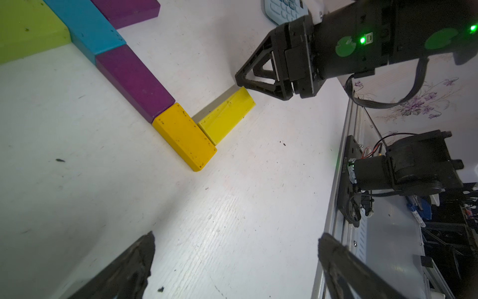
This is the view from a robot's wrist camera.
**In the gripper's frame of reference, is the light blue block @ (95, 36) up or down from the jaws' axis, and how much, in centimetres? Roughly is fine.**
Up: 10 cm.

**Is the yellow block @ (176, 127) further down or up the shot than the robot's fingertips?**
Up.

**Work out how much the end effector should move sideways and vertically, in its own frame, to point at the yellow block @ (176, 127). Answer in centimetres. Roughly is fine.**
Left: 6 cm, up: 3 cm.

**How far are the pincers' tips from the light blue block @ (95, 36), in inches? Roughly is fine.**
7 in.

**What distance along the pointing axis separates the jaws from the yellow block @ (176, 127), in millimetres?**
85 mm.

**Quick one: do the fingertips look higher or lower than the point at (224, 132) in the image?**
Lower.

